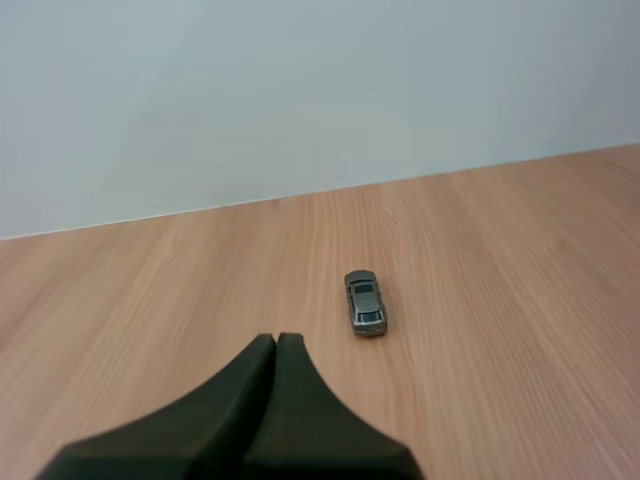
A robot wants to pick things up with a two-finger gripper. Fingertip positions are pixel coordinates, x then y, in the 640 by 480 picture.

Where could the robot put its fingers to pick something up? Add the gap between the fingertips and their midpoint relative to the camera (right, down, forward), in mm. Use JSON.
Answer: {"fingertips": [[337, 320], [398, 311]], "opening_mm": 47, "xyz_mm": [35, 55, 295]}

